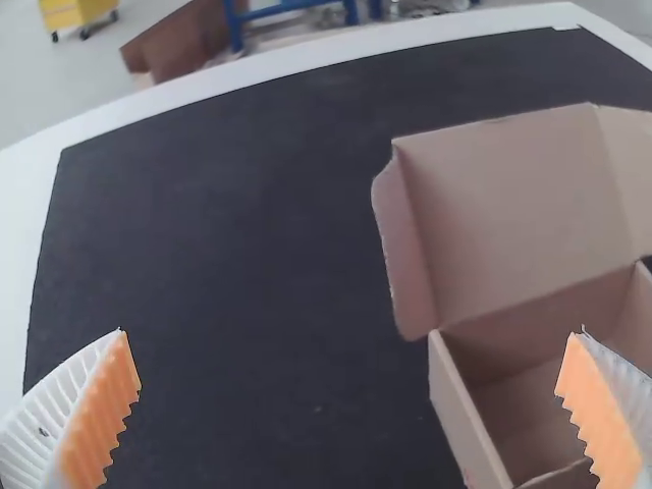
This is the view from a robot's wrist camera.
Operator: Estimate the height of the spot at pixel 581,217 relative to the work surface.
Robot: 12.4cm.
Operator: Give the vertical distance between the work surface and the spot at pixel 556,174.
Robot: 14.7cm.
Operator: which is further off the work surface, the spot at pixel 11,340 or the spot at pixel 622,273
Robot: The spot at pixel 622,273.
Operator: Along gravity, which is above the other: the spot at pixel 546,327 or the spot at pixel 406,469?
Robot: The spot at pixel 546,327.
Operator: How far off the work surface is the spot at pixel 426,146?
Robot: 17.4cm.
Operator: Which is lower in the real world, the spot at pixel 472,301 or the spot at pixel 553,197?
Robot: The spot at pixel 472,301.
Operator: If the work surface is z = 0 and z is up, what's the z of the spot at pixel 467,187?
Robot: 15.0cm.
